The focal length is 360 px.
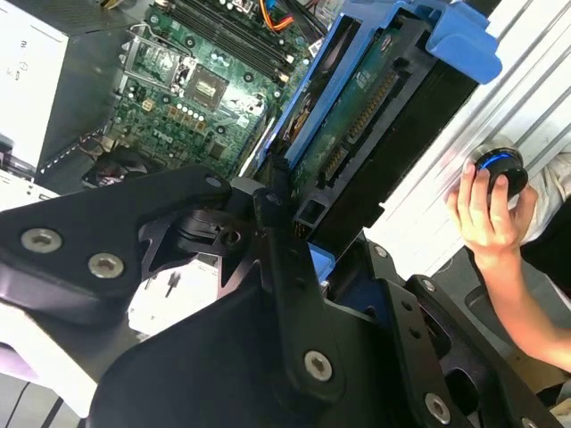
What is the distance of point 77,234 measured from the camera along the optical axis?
0.229 feet

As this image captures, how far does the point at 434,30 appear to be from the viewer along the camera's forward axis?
0.279 feet

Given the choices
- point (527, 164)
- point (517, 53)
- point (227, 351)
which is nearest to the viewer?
point (227, 351)

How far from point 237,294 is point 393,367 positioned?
0.037 metres

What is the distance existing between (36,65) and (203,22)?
17.5cm

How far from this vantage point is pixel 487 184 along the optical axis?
0.444 m

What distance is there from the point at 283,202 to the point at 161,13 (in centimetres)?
36.5

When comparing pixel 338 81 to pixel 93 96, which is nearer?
pixel 338 81

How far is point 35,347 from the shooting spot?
63mm

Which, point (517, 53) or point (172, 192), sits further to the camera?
point (517, 53)

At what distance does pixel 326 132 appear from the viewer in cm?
12.2

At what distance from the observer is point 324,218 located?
0.379ft

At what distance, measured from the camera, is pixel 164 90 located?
1.393ft

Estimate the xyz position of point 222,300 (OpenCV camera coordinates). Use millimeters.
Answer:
(-13, 19, 77)

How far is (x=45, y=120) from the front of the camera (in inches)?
11.98

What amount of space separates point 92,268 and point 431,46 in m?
0.089

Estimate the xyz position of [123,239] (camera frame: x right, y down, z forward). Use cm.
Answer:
(-3.4, 0.6, 7.4)

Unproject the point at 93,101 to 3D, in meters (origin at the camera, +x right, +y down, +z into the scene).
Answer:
(-0.207, -0.121, 0.381)

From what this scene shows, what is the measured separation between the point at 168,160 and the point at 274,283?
43.1 cm

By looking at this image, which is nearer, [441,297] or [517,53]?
[441,297]

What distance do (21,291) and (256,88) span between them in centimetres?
39.6

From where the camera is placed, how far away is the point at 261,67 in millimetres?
405

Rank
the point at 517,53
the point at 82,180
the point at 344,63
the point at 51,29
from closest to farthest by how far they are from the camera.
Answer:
the point at 344,63, the point at 51,29, the point at 82,180, the point at 517,53
